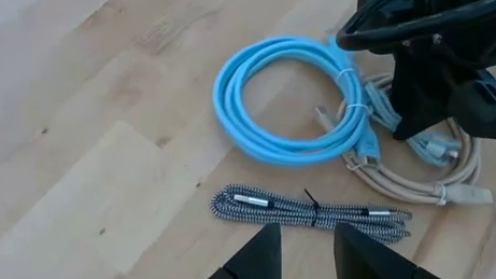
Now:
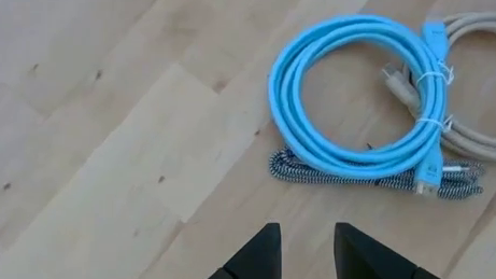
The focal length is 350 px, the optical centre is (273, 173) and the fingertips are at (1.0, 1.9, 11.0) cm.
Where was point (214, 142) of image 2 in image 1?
[156, 194]
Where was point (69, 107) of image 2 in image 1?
[10, 162]
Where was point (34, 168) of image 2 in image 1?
out of view
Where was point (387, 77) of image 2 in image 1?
[319, 114]
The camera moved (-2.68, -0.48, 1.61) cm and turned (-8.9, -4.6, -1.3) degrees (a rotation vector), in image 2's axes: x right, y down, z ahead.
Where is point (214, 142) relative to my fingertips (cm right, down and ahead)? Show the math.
Match in image 1: (156, 194)
Lens distortion: small
Corrected for the turn = (156, 194) rotated by (8.9, 4.6, 1.3) degrees = (186, 137)
Shift in x = 186 - 214 = -28 px
Pixels from centre = 186 - 273 = -87 px
Depth = (focal length × move right - pixels from centre × move ahead) / shift = (350 × (-2.68) - (-87) × 1.61) / (-28) = (-938 - (-140.07)) / (-28) = -797.93 / (-28) = 28.5 cm
Right of the camera = (x - centre x) × depth / focal length = (214 - 273) × 28.5 / 350 = -4.8 cm
Down from the camera = (y - centre y) × depth / focal length = (142 - 173) × 28.5 / 350 = -2.5 cm
Offset = (right, down, depth) - fingertips = (-4.8, -2.5, 28.5) - (1.0, 1.9, 11.0) = (-5.8, -4.4, 17.5) cm
Would closing now pinch that exact spot? no
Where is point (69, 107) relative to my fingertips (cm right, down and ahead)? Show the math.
Match in image 1: (10, 162)
Lens distortion: small
Corrected for the turn = (10, 162) rotated by (8.9, 4.6, 1.3) degrees = (48, 103)
Shift in x = 48 - 69 = -21 px
Pixels from centre = 48 - 273 = -225 px
Depth = (focal length × move right - pixels from centre × move ahead) / shift = (350 × (-2.68) - (-225) × 1.61) / (-21) = (-938 - (-362.25)) / (-21) = -575.75 / (-21) = 27.4 cm
Right of the camera ≈ -16.2 cm
Down from the camera ≈ -5.3 cm
Offset = (right, down, depth) - fingertips = (-16.2, -5.3, 27.4) - (1.0, 1.9, 11.0) = (-17.2, -7.2, 16.4) cm
Would closing now pinch that exact spot? no
